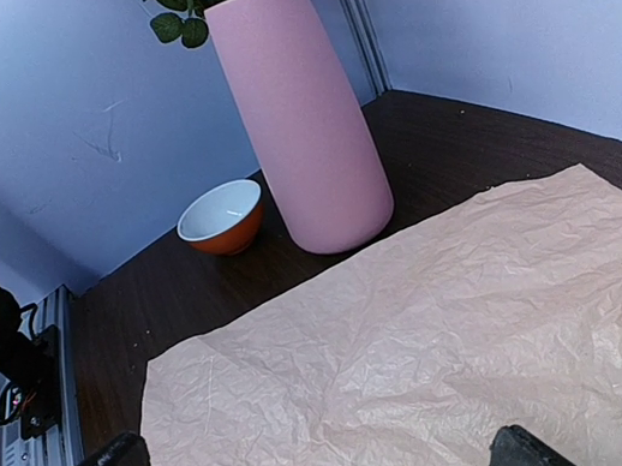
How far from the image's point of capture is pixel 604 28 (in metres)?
0.35

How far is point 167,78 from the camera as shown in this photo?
23.47 inches

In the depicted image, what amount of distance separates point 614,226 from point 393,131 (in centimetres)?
37.5

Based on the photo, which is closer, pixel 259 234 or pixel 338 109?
pixel 338 109

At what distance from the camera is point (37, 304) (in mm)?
611

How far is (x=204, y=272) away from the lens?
499 millimetres

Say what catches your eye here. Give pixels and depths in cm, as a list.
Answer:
- small red-and-white bowl [221,213]: 52.7 cm
- pink vase [309,124]: 34.3 cm

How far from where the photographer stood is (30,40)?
1.521 feet

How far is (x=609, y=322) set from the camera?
0.767 feet

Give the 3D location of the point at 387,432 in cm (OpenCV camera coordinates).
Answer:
(5.4, 14.3, 26.4)

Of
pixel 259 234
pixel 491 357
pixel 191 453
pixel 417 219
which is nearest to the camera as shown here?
pixel 491 357

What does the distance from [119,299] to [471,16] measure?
25.60 inches

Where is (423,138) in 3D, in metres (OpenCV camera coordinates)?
(0.161, -0.136, 0.562)

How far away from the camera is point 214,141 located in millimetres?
675

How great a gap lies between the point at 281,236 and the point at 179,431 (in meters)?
0.26

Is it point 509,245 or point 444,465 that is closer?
point 444,465

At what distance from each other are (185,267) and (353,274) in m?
0.25

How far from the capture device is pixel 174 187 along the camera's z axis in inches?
26.36
